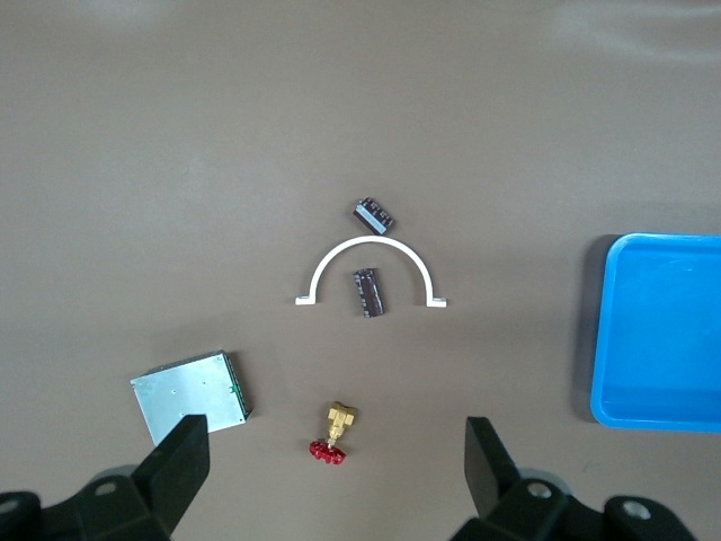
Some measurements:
**left shift needed to align gripper with the white curved clip?
A. No
B. Yes**
A. No

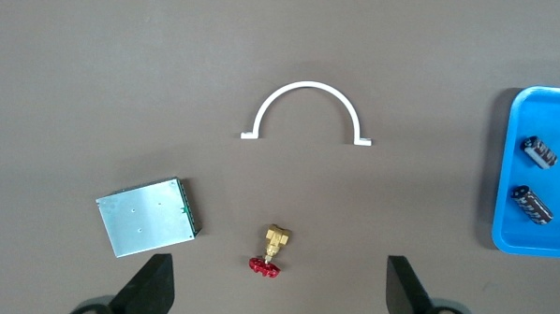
**left shift needed to align gripper with the white curved clip?
A. Yes
B. No**
A. Yes

